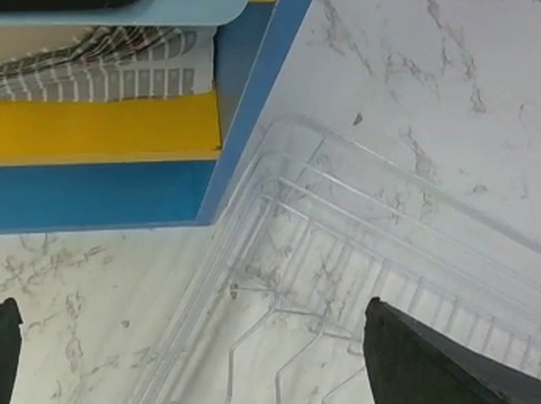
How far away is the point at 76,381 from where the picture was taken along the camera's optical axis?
1.302ft

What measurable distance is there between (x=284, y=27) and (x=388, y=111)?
31.2 cm

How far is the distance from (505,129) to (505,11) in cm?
11.6

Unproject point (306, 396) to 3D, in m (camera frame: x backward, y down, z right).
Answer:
(-0.429, 0.137, 0.025)

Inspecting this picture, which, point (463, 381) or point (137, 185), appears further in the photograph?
point (137, 185)

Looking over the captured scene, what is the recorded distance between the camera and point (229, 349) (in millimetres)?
427

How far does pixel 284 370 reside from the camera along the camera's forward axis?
0.431m

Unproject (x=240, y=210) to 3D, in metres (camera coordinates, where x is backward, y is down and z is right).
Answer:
(-0.461, 0.007, -0.023)

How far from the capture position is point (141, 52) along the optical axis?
0.926 ft

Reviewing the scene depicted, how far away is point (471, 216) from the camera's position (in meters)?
0.503

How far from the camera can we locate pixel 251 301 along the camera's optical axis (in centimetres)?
44.2

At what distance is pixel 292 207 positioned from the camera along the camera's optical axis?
472 mm

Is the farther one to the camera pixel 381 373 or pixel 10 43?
pixel 10 43

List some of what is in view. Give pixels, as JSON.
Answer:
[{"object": "clear dish rack", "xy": [326, 376]}]

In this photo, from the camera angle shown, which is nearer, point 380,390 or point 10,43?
point 380,390

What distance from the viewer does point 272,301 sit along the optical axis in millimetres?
445

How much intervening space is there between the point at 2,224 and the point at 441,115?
0.357 m

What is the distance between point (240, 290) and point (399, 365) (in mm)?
320
